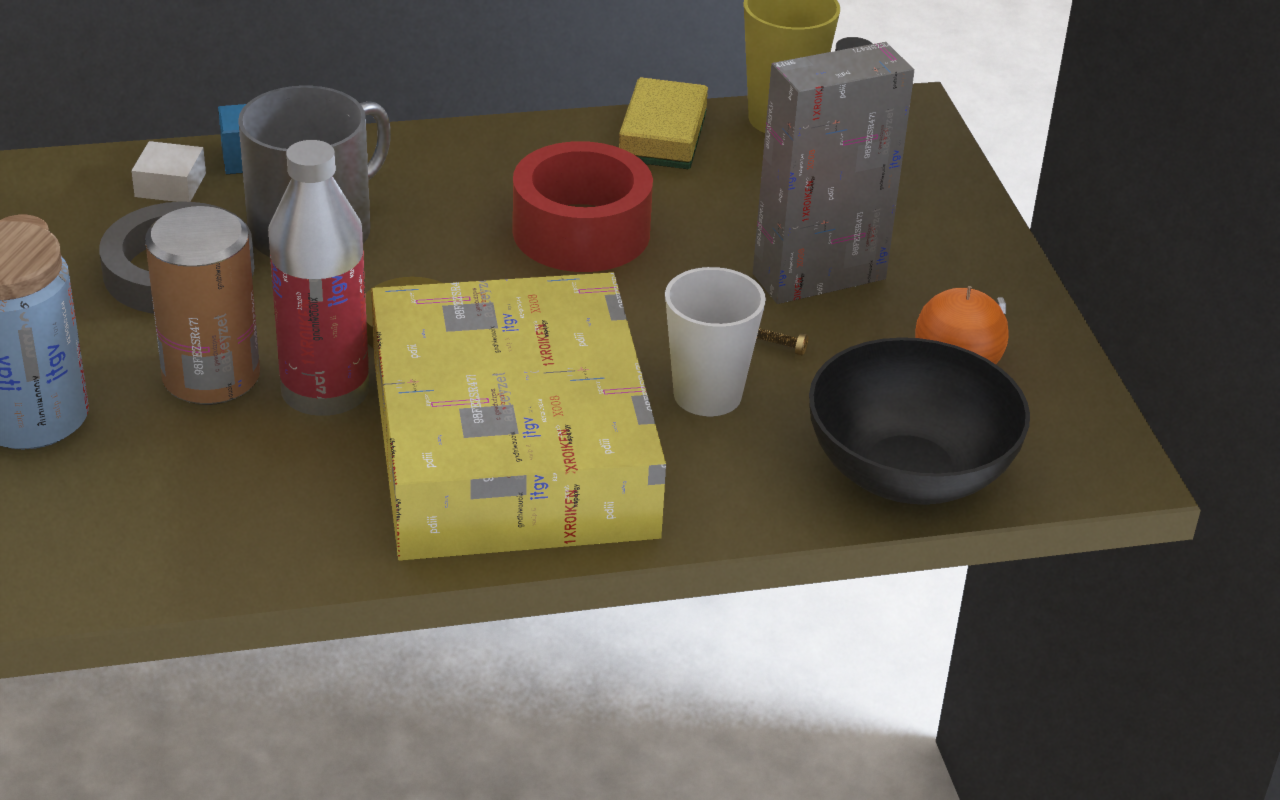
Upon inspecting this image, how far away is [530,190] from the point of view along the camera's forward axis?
160.5cm

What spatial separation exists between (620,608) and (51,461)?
1208 millimetres

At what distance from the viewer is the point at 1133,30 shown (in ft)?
5.660

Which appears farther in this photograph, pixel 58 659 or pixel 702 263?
pixel 702 263

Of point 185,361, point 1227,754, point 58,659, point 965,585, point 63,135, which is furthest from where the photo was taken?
point 965,585

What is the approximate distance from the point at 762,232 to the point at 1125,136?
0.362 meters

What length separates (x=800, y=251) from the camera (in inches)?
61.63

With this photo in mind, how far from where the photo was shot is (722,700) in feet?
8.030

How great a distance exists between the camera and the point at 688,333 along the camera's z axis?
4.712 ft

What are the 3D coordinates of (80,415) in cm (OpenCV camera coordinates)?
(-36.9, 1.0, 143.7)

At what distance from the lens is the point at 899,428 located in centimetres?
147.5

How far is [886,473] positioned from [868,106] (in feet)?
0.940

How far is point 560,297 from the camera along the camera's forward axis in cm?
147.6

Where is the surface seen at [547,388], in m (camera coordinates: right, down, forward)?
(-0.059, -0.007, 1.399)

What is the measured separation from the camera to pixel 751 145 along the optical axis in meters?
1.756

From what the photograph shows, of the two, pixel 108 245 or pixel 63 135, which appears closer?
pixel 108 245

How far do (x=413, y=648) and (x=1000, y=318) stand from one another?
116.2 centimetres
